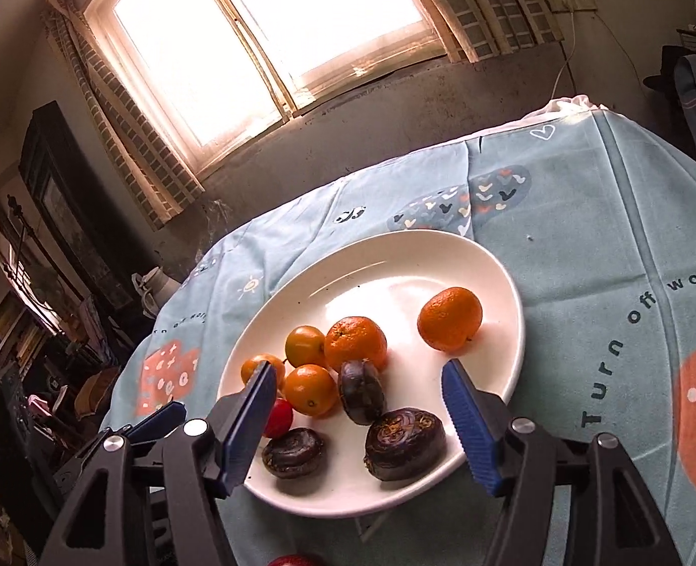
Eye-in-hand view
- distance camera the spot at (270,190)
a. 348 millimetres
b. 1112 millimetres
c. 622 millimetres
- b
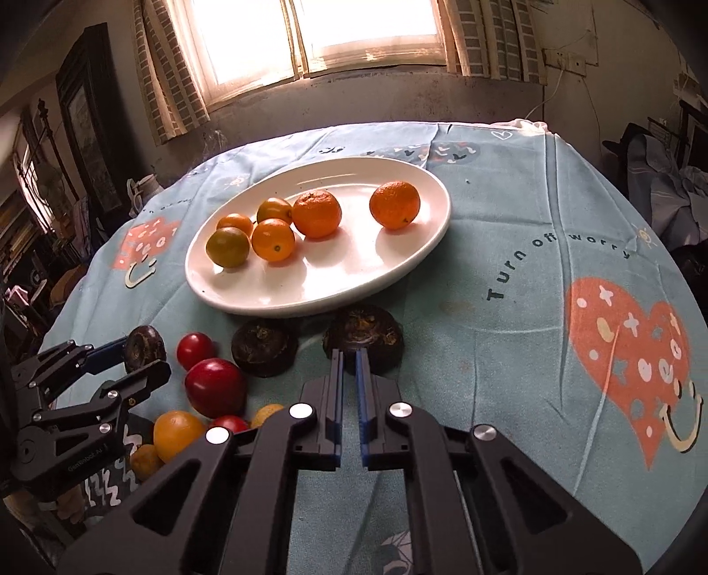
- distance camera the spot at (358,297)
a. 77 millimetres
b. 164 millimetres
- b
